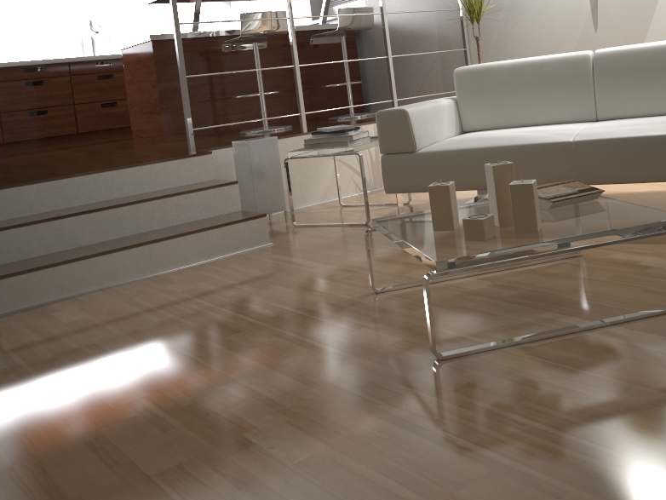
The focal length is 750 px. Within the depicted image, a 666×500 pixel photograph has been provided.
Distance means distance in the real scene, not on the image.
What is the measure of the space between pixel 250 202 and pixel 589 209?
222 centimetres

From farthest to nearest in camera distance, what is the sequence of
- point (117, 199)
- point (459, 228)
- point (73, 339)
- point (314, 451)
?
point (117, 199), point (73, 339), point (459, 228), point (314, 451)

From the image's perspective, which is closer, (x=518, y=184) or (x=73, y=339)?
(x=518, y=184)

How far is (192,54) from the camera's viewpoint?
5433 millimetres

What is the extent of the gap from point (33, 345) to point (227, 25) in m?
6.16

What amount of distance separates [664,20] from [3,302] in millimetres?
3656

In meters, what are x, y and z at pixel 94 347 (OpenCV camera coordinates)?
(-0.74, 0.29, 2.46)

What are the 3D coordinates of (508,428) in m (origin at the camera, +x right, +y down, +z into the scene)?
(0.35, 0.35, 1.57)

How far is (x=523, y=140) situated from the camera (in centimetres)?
315

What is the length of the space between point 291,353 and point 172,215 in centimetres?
165

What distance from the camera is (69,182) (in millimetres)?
3562

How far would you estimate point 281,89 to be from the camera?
590cm

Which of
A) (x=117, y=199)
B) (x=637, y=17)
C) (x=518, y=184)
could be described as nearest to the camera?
(x=518, y=184)

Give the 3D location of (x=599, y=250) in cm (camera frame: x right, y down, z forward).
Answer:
(98, 0, 276)

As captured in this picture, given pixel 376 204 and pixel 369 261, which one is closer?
pixel 369 261

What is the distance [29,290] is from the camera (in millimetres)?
3046

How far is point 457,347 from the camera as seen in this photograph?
202 cm

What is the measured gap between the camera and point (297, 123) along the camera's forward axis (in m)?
5.87

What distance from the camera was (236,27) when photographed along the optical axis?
8051mm

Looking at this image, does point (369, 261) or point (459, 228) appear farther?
point (369, 261)

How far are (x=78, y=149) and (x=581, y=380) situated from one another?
5295 mm

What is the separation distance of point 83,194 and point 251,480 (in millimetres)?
2431

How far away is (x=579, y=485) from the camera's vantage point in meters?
1.34
